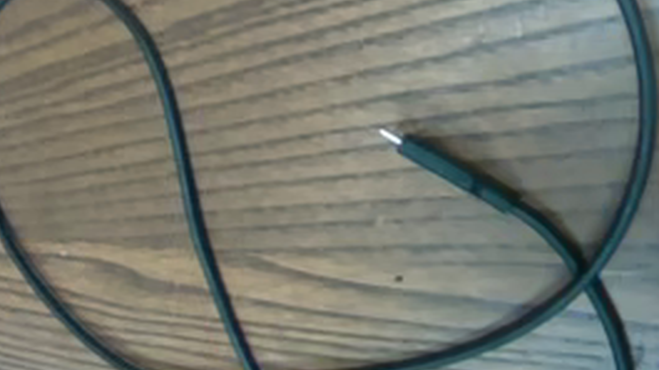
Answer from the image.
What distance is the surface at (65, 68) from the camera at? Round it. About 30 centimeters.
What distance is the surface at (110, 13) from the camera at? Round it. About 28 centimeters.
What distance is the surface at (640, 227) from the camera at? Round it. About 21 centimeters.
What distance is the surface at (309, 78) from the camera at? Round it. About 25 centimeters.
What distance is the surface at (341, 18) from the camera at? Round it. About 24 centimeters.
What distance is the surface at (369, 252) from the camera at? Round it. About 25 centimeters.
